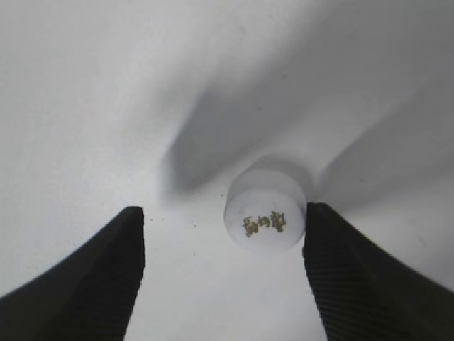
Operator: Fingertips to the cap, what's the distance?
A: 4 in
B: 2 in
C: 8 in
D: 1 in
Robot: D
